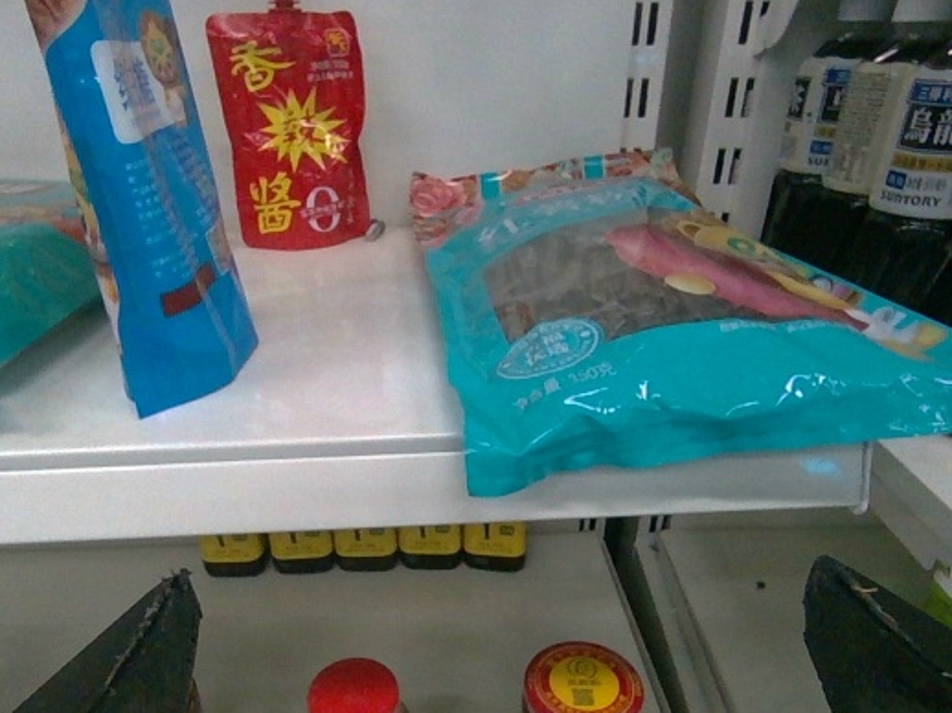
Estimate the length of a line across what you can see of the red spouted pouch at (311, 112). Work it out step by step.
True size ≈ 9.6 cm
Edges: (227, 127), (365, 104)
Size in the image = √((365 - 227)² + (127 - 104)²) = 140 px
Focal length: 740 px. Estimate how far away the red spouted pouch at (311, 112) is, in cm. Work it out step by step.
Distance from the camera = focal length × true size / size in the image = 740 × 9.6 / 140 = 50.7 cm
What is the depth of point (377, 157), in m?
0.560
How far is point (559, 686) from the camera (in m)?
0.437
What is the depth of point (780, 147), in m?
0.562
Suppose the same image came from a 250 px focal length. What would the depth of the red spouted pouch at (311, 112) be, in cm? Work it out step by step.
Distance from the camera = focal length × true size / size in the image = 250 × 9.6 / 140 = 17.1 cm
